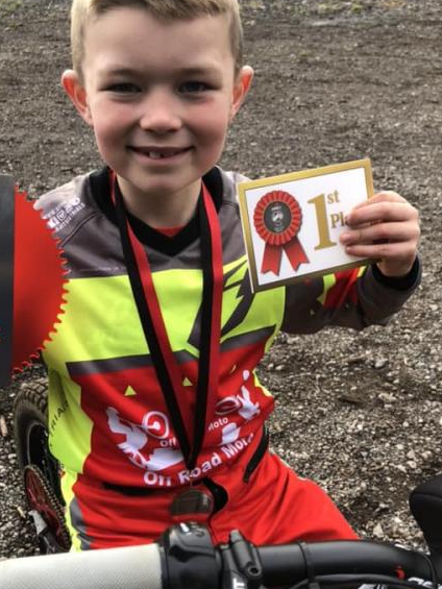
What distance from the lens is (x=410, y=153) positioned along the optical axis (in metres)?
5.67

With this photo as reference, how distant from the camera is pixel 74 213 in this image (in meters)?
1.68

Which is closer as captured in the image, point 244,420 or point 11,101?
point 244,420

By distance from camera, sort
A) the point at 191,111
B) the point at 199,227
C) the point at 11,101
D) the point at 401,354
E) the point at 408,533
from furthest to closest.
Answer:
the point at 11,101
the point at 401,354
the point at 408,533
the point at 199,227
the point at 191,111

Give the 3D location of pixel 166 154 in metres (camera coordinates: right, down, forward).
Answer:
(-0.11, -0.27, 1.46)

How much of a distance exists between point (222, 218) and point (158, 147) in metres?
0.40

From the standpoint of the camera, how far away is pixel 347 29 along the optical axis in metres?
9.06

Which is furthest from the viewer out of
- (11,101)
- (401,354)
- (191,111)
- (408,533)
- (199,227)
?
(11,101)

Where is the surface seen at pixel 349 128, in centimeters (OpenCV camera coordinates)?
(104, -135, 616)

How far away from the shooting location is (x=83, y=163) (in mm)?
5558

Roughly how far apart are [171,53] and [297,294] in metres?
0.66

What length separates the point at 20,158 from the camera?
5610mm

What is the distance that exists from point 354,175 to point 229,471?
0.73 m

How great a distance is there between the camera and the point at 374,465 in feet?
9.75

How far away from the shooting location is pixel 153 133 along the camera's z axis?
142 centimetres

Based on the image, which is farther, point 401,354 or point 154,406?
point 401,354

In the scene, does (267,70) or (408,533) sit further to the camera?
(267,70)

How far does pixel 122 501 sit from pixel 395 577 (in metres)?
0.80

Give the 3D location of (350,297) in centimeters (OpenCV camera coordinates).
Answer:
(30, 1, 177)

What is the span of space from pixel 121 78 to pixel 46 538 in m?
1.59

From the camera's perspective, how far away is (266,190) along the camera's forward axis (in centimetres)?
137

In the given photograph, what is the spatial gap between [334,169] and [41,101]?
6.11 metres

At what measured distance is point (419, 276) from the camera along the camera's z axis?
165 centimetres
